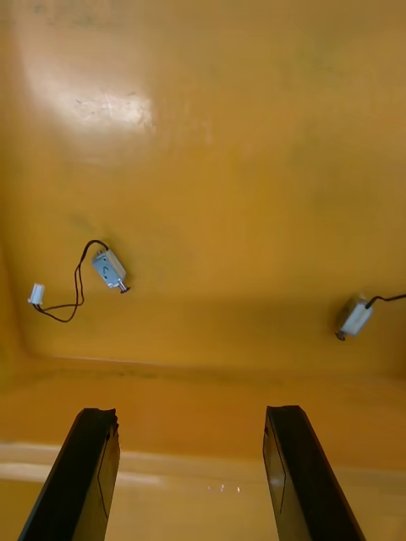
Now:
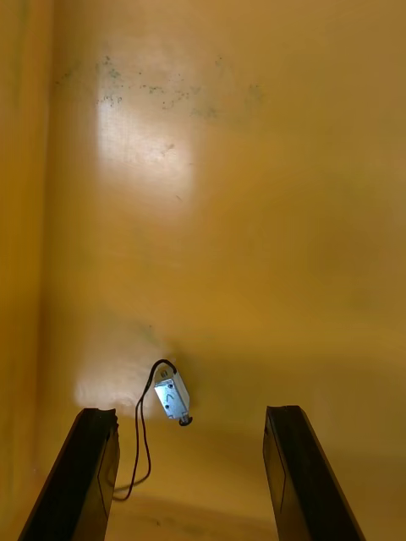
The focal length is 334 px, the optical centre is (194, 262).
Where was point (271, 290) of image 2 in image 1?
[170, 170]
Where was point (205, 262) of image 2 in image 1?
[113, 155]
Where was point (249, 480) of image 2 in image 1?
[186, 334]
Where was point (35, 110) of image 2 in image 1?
out of view
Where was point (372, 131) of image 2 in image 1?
[222, 16]
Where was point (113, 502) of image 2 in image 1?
[87, 365]
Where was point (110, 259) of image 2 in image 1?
[39, 165]
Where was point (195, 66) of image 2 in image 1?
out of view
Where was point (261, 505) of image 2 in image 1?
[200, 353]
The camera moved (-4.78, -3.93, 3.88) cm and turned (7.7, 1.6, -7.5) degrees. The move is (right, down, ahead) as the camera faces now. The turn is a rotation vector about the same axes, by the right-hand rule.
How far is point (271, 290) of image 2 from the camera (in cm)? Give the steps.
In image 1: (170, 170)
Lens distortion: small
With the camera's turn undone = (170, 170) rotated by (-7.7, -1.6, 7.5) degrees = (170, 214)
Shift in x = 170 - 271 = -101 px
Pixels from centre = 170 - 194 = -24 px
Depth = (focal length * move right - pixels from centre * move ahead) / shift = (334 * (-4.78) - (-24) * 3.88) / (-101) = (-1596.52 - (-93.12)) / (-101) = -1503.4 / (-101) = 14.9 cm
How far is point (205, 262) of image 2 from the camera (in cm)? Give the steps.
In image 1: (113, 155)
Lens distortion: small
With the camera's turn undone = (113, 155) rotated by (-7.7, -1.6, 7.5) degrees = (117, 192)
Shift in x = 117 - 205 = -88 px
Pixels from centre = 117 - 194 = -77 px
Depth = (focal length * move right - pixels from centre * move ahead) / shift = (334 * (-4.78) - (-77) * 3.88) / (-88) = (-1596.52 - (-298.76)) / (-88) = -1297.76 / (-88) = 14.7 cm
